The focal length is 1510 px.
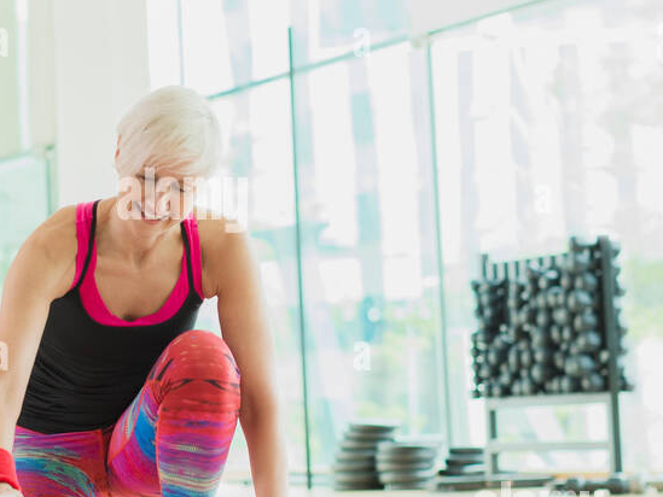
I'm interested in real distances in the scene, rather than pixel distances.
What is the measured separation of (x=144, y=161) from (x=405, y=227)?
5995 mm

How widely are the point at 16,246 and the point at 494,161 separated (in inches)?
100

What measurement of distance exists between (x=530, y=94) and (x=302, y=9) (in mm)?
1835

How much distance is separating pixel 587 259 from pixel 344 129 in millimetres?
2453

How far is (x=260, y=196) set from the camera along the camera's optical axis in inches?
357

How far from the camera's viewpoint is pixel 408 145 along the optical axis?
26.8 ft

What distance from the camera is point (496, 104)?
766 cm

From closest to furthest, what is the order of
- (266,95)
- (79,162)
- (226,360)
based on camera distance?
(226,360)
(79,162)
(266,95)

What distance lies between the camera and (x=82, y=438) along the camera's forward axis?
2698mm

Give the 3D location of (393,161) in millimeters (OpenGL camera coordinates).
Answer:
(329, 474, -8255)

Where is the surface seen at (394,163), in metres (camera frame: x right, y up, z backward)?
(0.34, 0.46, -8.25)

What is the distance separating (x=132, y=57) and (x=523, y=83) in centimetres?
195

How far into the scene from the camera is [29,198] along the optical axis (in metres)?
6.67

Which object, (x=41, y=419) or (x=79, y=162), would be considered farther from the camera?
(x=79, y=162)

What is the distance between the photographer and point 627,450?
7164mm

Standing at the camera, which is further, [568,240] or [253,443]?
[568,240]

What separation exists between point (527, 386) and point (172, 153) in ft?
14.9

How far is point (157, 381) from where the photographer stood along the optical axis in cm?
250

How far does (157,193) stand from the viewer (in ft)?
7.48

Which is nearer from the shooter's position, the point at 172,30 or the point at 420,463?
the point at 420,463

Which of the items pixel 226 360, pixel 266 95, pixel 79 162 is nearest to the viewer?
pixel 226 360

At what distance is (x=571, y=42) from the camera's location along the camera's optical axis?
286 inches

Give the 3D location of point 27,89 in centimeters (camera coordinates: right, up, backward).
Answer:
(-136, 71, -665)
